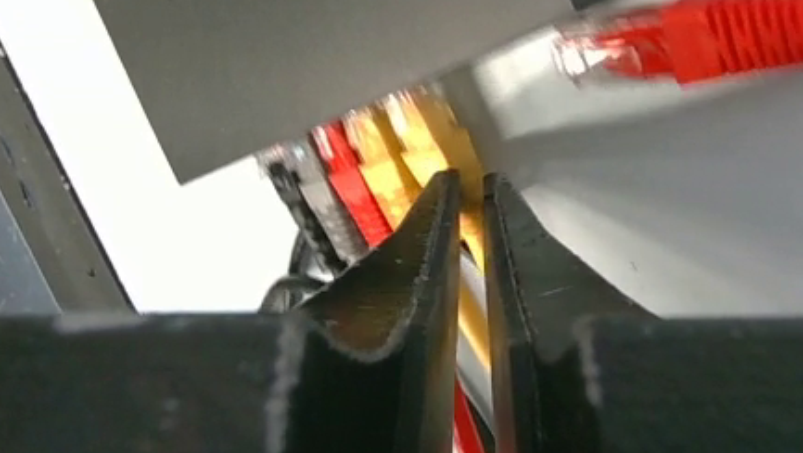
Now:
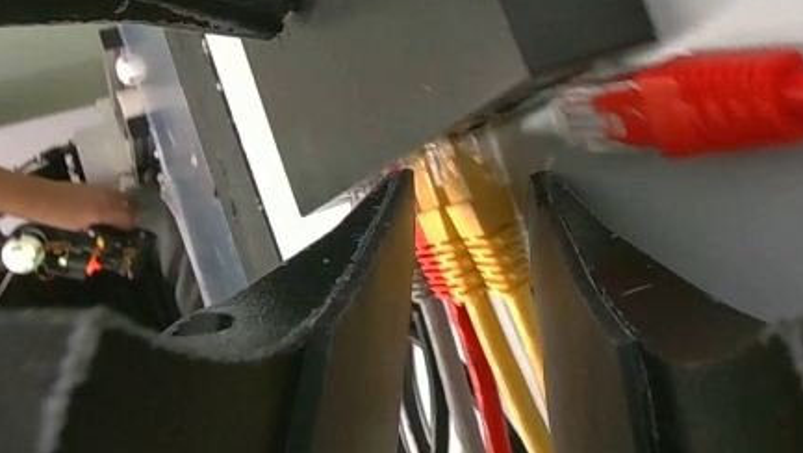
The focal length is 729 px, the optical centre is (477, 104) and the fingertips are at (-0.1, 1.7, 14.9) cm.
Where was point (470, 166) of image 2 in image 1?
[435, 116]
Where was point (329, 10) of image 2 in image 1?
out of view
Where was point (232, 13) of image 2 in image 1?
out of view
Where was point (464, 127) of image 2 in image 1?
[448, 71]
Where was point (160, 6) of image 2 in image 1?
out of view
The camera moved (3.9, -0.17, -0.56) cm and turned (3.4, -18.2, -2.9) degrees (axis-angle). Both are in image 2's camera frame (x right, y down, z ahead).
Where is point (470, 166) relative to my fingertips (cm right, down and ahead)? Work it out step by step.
In image 1: (435, 116)
Lens distortion: small
Corrected for the turn = (435, 116) rotated by (-3.4, 18.2, 2.9) degrees = (669, 165)
Shift in x = 669 - 470 = 199 px
Pixels from centre = 669 - 477 = 192 px
Depth = (focal length * move right - pixels from centre * move ahead) / shift = (729 * 3.9 - 192 * (-0.56)) / 199 = (2843.1 - (-107.52)) / 199 = 2950.62 / 199 = 14.8 cm
Right of the camera = (x - centre x) * depth / focal length = (470 - 477) * 14.8 / 729 = -0.1 cm
Down from the camera = (y - centre y) * depth / focal length = (166 - 104) * 14.8 / 729 = 1.3 cm
From the fingertips = (right, down, depth) - fingertips = (-0.1, 1.3, 14.8) - (-0.1, 1.7, 14.9) = (0.0, -0.4, -0.1) cm
If I closed now, would that point be between the fingertips? yes
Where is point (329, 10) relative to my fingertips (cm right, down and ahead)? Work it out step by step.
In image 1: out of view, so can't triangulate
Depth: about 16.3 cm
Right of the camera = (x - centre x) * depth / focal length = (329 - 477) * 16.3 / 729 = -3.3 cm
Down from the camera = (y - centre y) * depth / focal length = (10 - 104) * 16.3 / 729 = -2.1 cm
From the fingertips = (right, down, depth) - fingertips = (-3.3, -2.1, 16.3) - (-0.1, 1.7, 14.9) = (-3.2, -3.8, 1.4) cm
If I closed now, would that point be between the fingertips? no
